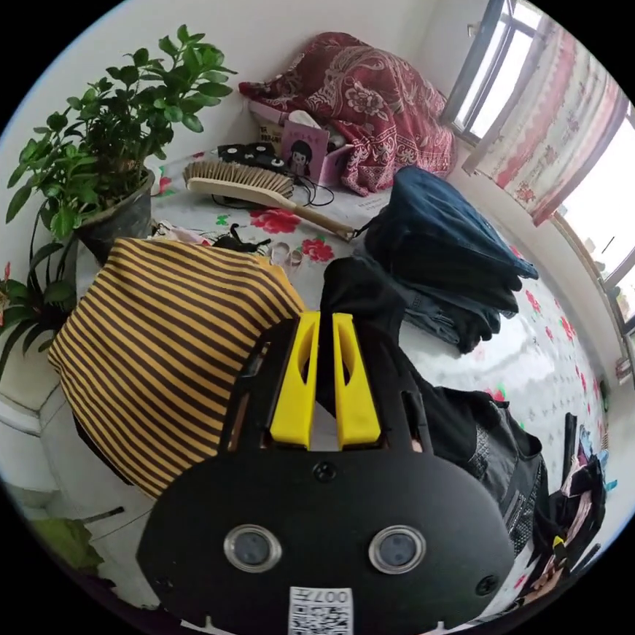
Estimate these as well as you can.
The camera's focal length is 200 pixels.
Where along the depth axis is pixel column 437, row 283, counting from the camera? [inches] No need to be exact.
14 inches

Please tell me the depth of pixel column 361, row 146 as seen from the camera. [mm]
542 millimeters

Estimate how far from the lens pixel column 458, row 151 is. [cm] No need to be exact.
101 centimeters

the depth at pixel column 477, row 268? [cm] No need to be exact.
32 centimeters

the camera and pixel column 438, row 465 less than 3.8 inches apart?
yes

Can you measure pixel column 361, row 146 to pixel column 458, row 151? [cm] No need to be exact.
123 centimeters

